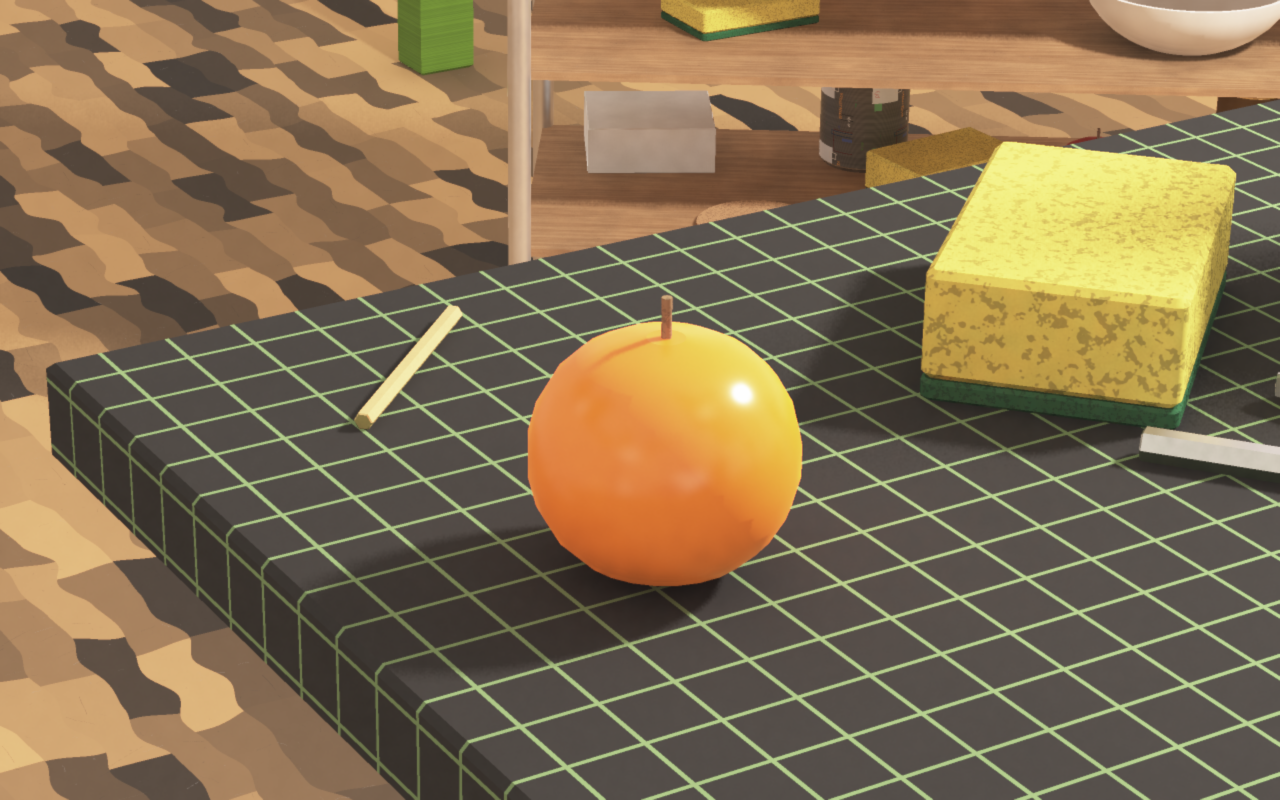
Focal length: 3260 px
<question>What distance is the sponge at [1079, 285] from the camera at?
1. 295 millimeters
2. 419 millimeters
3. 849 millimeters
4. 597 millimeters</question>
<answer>3.</answer>
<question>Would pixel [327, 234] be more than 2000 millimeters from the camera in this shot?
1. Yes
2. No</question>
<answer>1.</answer>
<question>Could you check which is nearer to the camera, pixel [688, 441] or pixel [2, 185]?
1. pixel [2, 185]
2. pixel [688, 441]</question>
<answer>2.</answer>
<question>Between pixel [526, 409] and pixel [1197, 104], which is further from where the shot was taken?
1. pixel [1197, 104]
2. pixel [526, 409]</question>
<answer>1.</answer>
